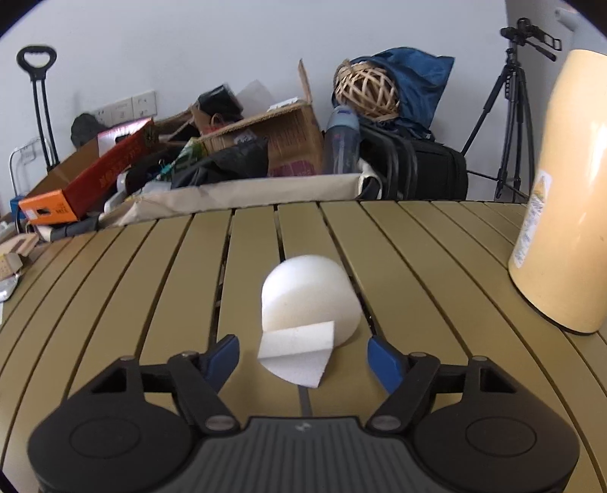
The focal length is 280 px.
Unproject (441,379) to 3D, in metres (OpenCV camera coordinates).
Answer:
(0.045, 0.036, 0.081)

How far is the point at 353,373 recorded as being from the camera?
0.17 m

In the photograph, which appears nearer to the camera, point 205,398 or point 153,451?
point 153,451

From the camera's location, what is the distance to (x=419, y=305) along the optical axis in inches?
8.64

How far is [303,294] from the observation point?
157 millimetres

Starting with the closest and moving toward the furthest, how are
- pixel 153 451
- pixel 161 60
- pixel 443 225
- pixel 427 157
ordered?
pixel 153 451 → pixel 443 225 → pixel 427 157 → pixel 161 60

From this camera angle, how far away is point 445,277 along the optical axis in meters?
0.25

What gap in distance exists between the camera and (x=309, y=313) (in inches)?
6.09

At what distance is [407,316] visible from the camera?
0.21 metres

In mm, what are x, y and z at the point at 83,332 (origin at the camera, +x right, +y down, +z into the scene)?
(-203, 54, 194)

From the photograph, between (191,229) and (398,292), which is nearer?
(398,292)

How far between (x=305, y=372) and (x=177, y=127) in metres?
0.80

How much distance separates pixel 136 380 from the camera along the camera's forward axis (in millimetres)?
68

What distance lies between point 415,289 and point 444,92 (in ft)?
3.17

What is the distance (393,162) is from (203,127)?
43.3cm

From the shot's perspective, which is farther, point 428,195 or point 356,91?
point 356,91

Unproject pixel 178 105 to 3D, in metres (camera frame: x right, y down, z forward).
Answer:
(-0.413, -0.545, 0.733)

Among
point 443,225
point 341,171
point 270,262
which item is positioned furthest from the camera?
point 341,171

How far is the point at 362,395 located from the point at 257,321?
0.315ft

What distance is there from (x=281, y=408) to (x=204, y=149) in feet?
1.84

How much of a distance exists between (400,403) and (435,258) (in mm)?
244

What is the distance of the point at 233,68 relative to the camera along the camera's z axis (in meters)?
0.70

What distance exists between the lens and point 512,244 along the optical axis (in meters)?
0.30
